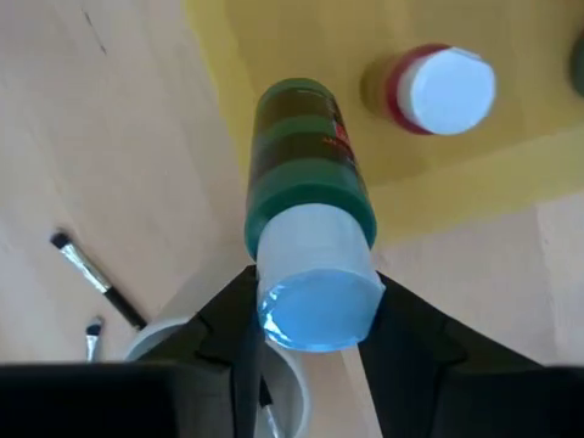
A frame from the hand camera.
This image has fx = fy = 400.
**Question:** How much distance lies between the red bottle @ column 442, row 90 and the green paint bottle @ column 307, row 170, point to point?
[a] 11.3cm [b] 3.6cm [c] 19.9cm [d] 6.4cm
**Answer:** d

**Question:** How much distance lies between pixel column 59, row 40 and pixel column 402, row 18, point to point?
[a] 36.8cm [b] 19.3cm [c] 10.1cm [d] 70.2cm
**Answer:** b

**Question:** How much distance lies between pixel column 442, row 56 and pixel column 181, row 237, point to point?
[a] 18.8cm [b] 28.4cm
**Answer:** a

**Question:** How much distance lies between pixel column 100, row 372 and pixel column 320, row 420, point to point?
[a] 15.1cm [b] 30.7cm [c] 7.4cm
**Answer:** b

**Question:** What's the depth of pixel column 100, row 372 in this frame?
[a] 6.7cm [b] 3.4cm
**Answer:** b

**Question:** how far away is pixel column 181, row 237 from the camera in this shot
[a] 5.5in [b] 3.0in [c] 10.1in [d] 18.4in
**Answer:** c

